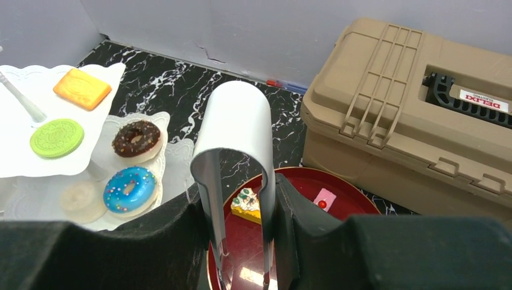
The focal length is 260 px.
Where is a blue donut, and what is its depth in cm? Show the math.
Location: (123, 200)
Endpoints: (104, 202), (154, 176)
Apparent span = √((154 - 104)² + (202 - 176)²) = 56 px
Actual span ≈ 6.7 cm
Distance from the camera = focal length × actual span / apparent span = 260 × 6.7 / 56 = 31.1 cm
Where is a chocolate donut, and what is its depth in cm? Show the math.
Location: (137, 136)
Endpoints: (113, 149), (157, 127)
Apparent span = √((157 - 113)² + (149 - 127)²) = 49 px
Actual span ≈ 6.4 cm
Distance from the camera = focal length × actual span / apparent span = 260 × 6.4 / 49 = 34.0 cm
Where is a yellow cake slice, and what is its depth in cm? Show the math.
Location: (244, 203)
Endpoints: (244, 218), (254, 192)
Apparent span = √((254 - 244)² + (218 - 192)²) = 28 px
Actual span ≈ 4.6 cm
Distance from the camera = focal length × actual span / apparent span = 260 × 4.6 / 28 = 42.7 cm
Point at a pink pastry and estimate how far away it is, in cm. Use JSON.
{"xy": [326, 197], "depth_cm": 44.9}
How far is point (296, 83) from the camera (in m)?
0.66
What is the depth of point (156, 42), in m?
0.73
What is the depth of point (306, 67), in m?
0.61
